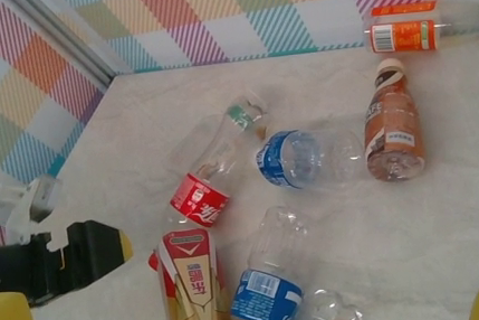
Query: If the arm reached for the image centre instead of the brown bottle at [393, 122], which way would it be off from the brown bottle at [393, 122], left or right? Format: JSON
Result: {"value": "left"}
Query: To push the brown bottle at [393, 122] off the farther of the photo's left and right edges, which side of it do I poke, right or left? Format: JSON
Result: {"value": "right"}
